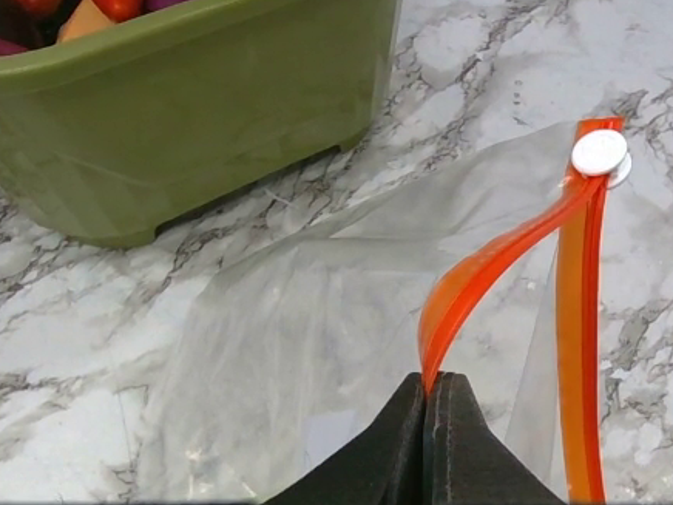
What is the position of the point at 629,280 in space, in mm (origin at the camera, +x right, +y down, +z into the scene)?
(190, 17, 411)

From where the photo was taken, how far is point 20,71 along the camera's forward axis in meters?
0.271

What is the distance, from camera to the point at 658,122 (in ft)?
1.555

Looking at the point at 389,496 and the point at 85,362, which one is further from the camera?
the point at 85,362

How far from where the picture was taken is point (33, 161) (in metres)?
0.330

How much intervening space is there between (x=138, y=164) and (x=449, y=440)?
28.7cm

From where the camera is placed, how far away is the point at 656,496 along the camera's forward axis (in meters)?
0.344

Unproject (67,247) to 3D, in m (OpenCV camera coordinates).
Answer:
(-0.155, -0.001, 0.430)

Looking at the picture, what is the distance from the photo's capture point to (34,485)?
362 mm

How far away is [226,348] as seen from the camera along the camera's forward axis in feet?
1.300

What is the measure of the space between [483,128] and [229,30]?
22.3 cm

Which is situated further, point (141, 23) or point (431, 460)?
point (141, 23)

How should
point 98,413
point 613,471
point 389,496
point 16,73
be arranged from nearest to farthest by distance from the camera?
point 389,496 → point 16,73 → point 613,471 → point 98,413

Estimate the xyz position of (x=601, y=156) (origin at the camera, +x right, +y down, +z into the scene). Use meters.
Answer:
(0.072, -0.027, 0.176)

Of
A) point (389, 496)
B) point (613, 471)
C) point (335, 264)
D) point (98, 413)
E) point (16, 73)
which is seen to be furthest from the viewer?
point (335, 264)

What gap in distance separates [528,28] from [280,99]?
0.254 m

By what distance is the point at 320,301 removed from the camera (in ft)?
1.341

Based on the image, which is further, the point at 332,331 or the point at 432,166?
the point at 432,166

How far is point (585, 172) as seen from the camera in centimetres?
17.6

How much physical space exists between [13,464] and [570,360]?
30.1 cm

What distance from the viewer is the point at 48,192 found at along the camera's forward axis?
357 mm

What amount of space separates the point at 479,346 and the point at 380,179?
5.20 inches

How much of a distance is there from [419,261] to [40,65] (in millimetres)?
228
